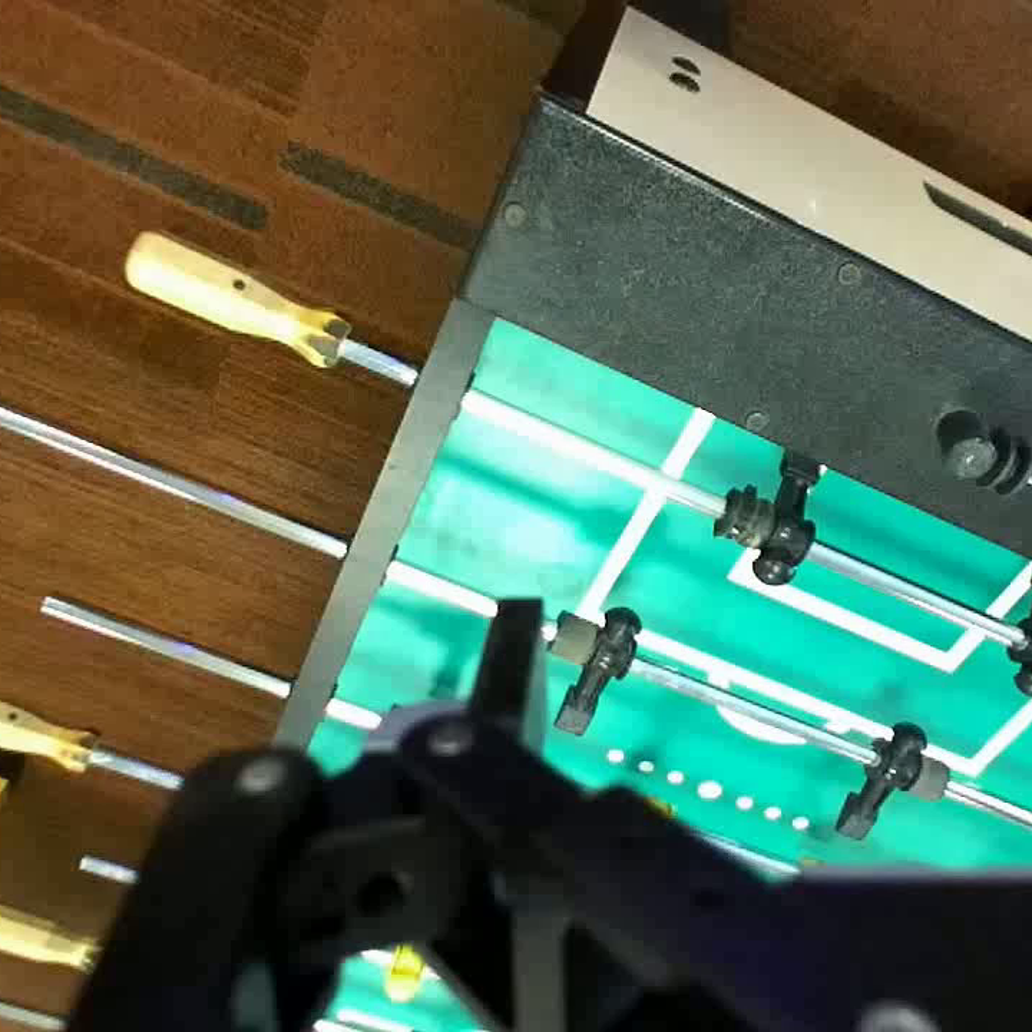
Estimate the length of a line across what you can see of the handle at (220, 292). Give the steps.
Real span: about 13.4 cm
Edge pixels: (128, 253), (340, 344)
Span in pixels = sqrt((340 - 128)^2 + (344 - 253)^2) = 231 px
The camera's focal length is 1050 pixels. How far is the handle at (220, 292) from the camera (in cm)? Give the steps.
Distance from the camera = focal length * real span / span in pixels = 1050 * 13.4 / 231 = 60.9 cm
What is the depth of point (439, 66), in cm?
155.5
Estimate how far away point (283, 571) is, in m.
2.170
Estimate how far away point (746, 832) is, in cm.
102.1
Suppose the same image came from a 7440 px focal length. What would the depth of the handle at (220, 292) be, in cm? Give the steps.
Distance from the camera = focal length * real span / span in pixels = 7440 * 13.4 / 231 = 431.6 cm
